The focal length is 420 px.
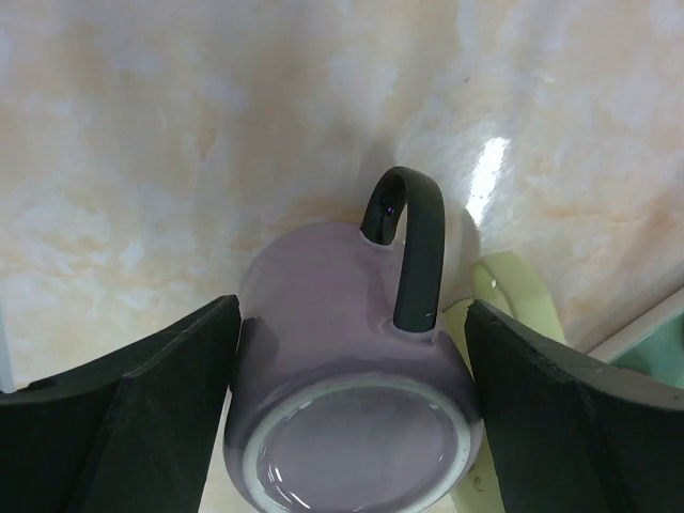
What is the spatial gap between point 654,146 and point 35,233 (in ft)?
0.885

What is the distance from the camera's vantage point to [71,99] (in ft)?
0.493

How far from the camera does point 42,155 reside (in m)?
0.157

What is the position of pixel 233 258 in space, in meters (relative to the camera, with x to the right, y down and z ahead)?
(-0.051, 0.000, 0.185)

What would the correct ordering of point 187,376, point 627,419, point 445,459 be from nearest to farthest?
point 627,419 → point 187,376 → point 445,459

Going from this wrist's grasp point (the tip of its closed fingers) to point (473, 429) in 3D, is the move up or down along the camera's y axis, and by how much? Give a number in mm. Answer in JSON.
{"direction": "down", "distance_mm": 32}

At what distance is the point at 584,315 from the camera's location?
224mm

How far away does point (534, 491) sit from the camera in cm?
9.1

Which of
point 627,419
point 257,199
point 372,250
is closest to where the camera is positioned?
point 627,419

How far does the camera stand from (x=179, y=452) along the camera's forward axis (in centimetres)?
10.0

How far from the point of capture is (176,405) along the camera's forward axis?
99 millimetres

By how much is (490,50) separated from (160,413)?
0.164m

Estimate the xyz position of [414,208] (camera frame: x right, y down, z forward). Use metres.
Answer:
(0.019, -0.014, 0.122)

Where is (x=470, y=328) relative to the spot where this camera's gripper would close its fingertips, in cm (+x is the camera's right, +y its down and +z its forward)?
(4.1, 0.5, -0.8)

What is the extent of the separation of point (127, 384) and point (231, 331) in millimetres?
62

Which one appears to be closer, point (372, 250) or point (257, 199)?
point (372, 250)

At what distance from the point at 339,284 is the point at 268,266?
38 mm

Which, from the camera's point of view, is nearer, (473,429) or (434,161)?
(473,429)

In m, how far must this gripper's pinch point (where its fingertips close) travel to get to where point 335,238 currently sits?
0.028

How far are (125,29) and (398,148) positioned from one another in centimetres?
10.7

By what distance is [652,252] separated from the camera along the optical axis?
0.693ft

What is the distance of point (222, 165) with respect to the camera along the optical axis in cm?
16.7

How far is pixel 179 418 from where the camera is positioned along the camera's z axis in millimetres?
100

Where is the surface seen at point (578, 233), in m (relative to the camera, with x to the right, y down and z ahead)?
(0.112, -0.011, 0.201)

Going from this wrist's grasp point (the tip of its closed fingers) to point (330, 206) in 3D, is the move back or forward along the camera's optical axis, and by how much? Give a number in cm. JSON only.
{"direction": "forward", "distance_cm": 3.1}

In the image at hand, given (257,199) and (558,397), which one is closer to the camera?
(558,397)

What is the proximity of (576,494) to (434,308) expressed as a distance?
0.055m
